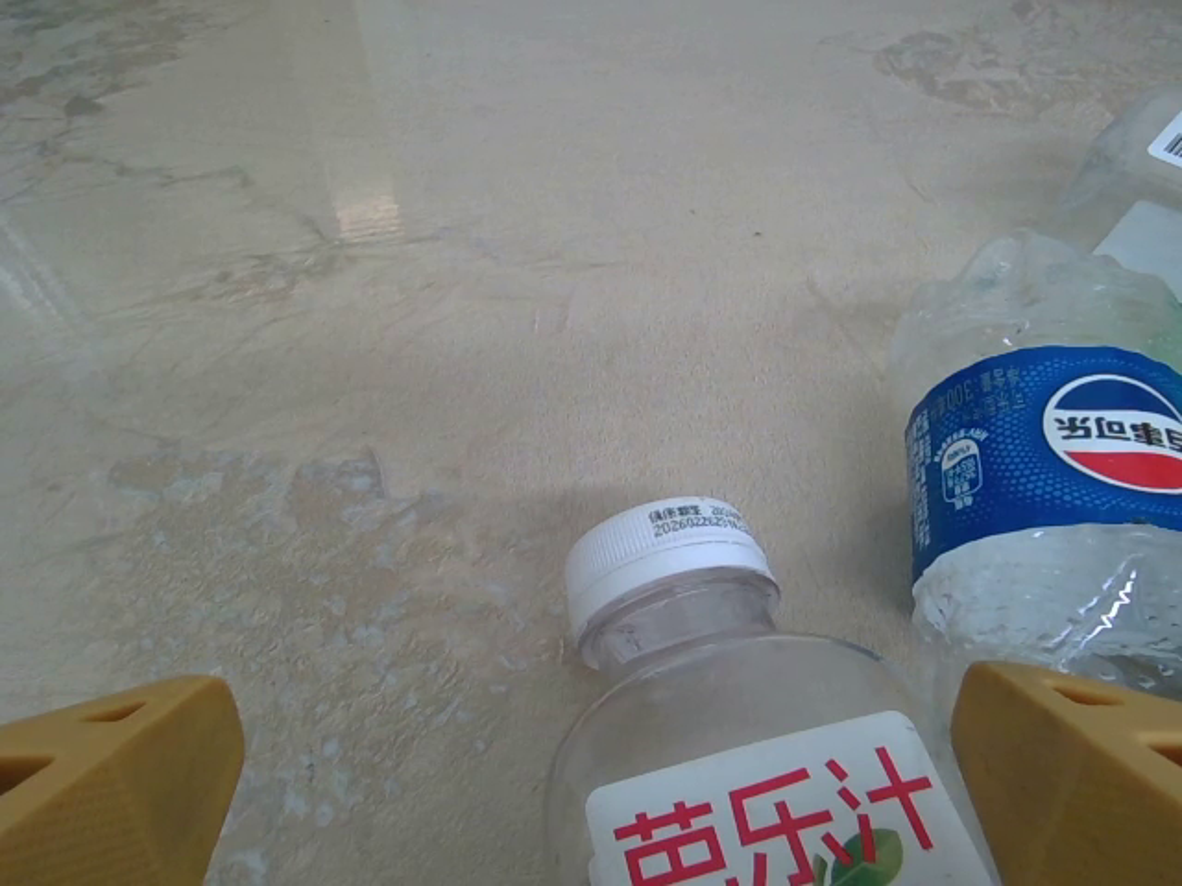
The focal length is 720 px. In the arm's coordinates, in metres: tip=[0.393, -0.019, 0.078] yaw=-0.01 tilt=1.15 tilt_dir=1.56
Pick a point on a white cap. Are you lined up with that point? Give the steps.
White cap: pixel (669, 554)
Where the gripper would land if lowered straight down: (589, 749)
Offset right in the image ≈ 0.014 m
Offset up in the image ≈ 0.032 m
Image right, in the arm's axes = (cos(yaw), sin(yaw)) = (cos(-0.01), sin(-0.01)) = (1.000, -0.010)
Image up, in the arm's axes = (-sin(yaw), cos(yaw)) = (0.010, 1.000)
Move = offset right × image right + offset up × image up = 0.014 × (1.000, -0.010) + 0.032 × (0.010, 1.000) = (0.014, 0.032) m
Target = tip + move = (0.393, -0.019) + (0.014, 0.032) = (0.407, 0.013) m
Length of the move = √(0.014² + 0.032²) = 0.035 m
Lined up (within 0.02 m)? 0.035 ≥ 0.02, so no
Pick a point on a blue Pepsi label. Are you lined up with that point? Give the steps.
Blue Pepsi label: pixel (1044, 462)
Where the gripper would land if lowered straight down: (589, 749)
Offset right in the image ≈ 0.081 m
Offset up in the image ≈ 0.045 m
Image right, in the arm's axes = (cos(yaw), sin(yaw)) = (cos(-0.01), sin(-0.01)) = (1.000, -0.010)
Image up, in the arm's axes = (-sin(yaw), cos(yaw)) = (0.010, 1.000)
Move = offset right × image right + offset up × image up = 0.081 × (1.000, -0.010) + 0.045 × (0.010, 1.000) = (0.081, 0.044) m
Target = tip + move = (0.393, -0.019) + (0.081, 0.044) = (0.474, 0.025) m
Length of the move = √(0.081² + 0.044²) = 0.092 m
Lined up (within 0.02 m)? 0.092 ≥ 0.02, so no
